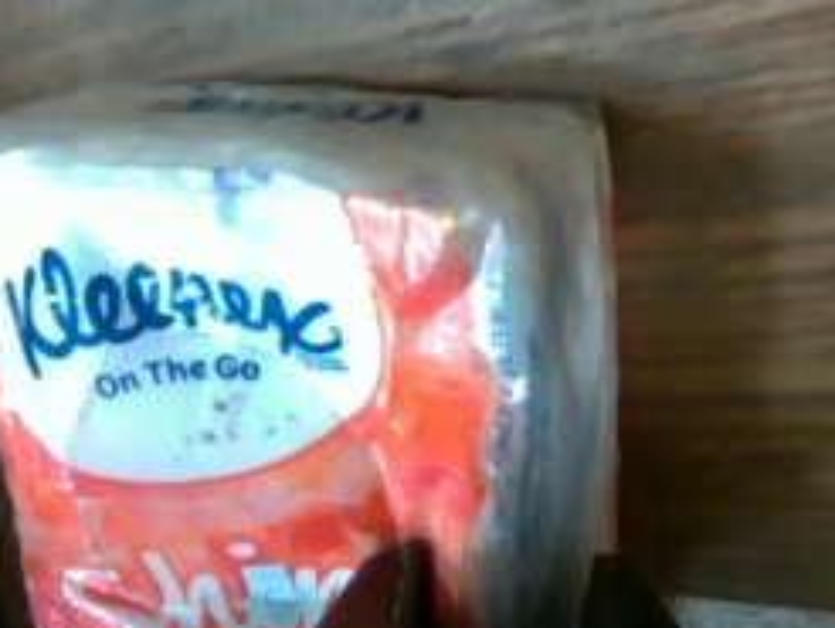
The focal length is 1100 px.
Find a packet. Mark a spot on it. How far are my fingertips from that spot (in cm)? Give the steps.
Where the fingertips would meet: pixel (499, 606), depth ≈ 9.5 cm
Packet: pixel (266, 283), depth ≈ 8.2 cm
Ahead = object depth - fingertip depth = 8.2 - 9.5 = -1.3 cm
Right of the fingertips ≈ -1.7 cm
Down from the fingertips ≈ -2.9 cm
Total distance = √(ahead² + right² + down²) = √((-1.3)² + (-1.7)² + (-2.9)²) = 3.6 cm
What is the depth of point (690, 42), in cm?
8.1
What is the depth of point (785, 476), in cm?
9.0
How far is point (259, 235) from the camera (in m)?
0.080
